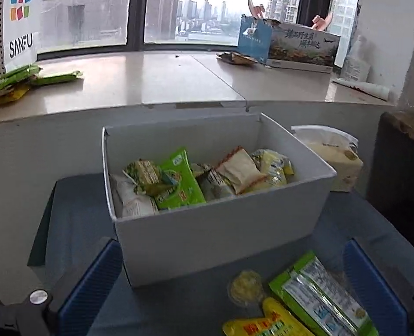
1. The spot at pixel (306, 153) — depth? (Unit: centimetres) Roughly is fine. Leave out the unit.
39
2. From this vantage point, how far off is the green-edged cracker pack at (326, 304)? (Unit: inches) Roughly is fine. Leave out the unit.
10
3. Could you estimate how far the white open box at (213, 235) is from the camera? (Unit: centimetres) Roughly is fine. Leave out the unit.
30
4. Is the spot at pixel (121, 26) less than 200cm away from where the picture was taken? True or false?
True.
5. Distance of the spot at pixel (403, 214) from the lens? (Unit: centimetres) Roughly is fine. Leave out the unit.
109
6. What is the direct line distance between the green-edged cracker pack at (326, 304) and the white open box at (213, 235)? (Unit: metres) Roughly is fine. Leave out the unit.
0.16
